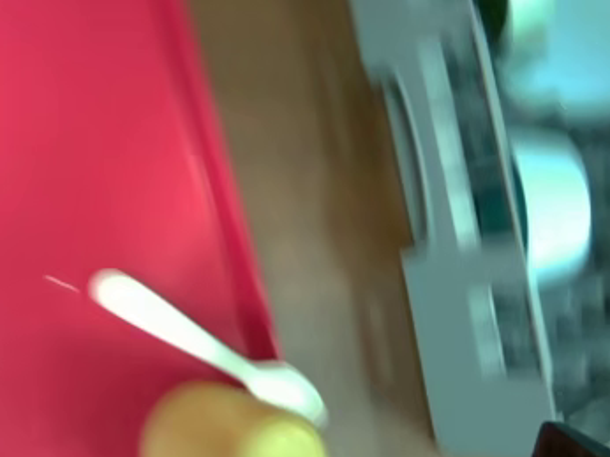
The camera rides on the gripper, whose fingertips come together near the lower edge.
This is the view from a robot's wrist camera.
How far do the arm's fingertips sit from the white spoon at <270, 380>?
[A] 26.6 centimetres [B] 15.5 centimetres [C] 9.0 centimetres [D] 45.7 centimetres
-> A
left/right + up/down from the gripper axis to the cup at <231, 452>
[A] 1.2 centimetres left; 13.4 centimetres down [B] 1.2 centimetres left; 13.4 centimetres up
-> A
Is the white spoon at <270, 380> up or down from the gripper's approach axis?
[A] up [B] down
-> B
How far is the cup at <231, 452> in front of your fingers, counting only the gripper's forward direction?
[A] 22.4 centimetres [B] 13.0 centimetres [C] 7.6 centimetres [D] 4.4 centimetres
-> B
